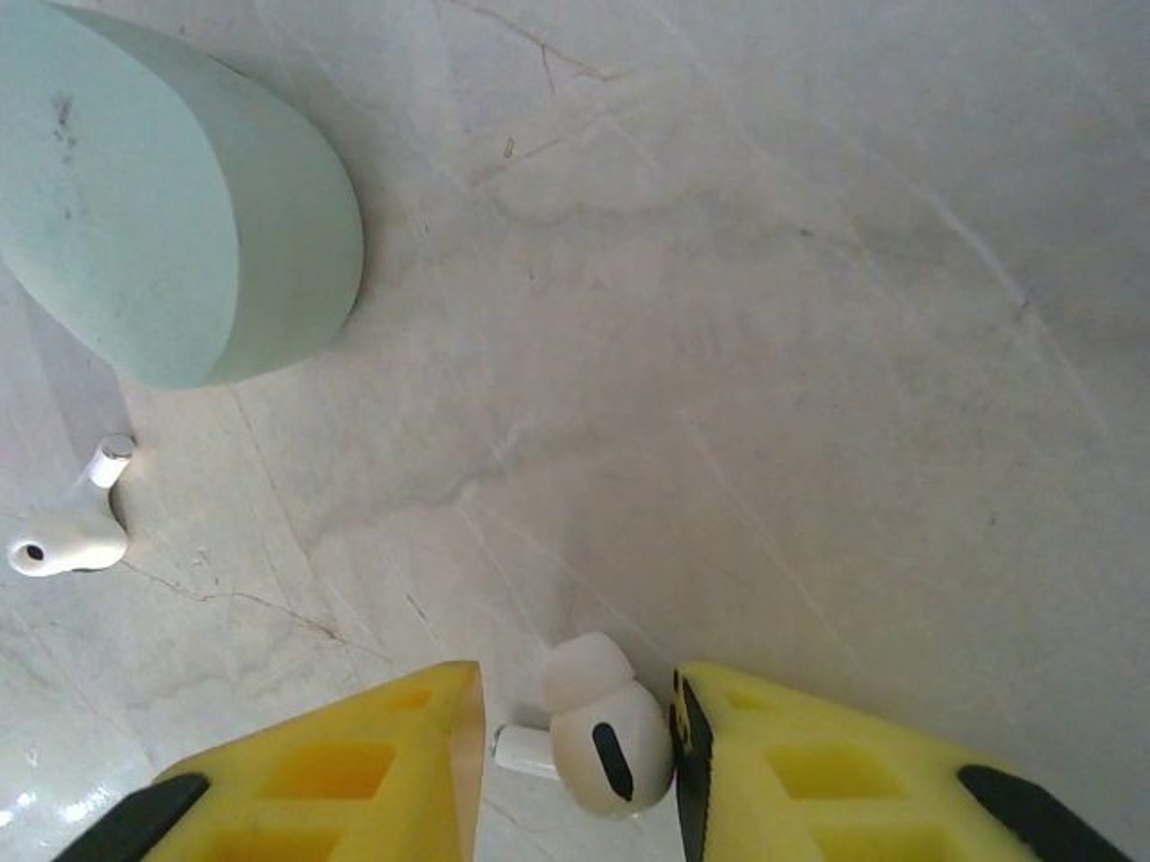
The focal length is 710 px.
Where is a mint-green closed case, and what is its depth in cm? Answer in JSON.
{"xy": [171, 216], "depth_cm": 8.0}
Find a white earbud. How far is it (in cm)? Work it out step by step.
Position in the image: (602, 737)
Opposite edges: (545, 695), (671, 779)
Apparent span = √((671 - 545)² + (779 - 695)²) = 151 px
Real span ≈ 1.8 cm
Depth = focal length × real span / apparent span = 710 × 1.8 / 151 = 8.5 cm
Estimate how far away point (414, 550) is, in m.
0.11
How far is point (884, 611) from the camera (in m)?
0.08
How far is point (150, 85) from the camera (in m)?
0.08
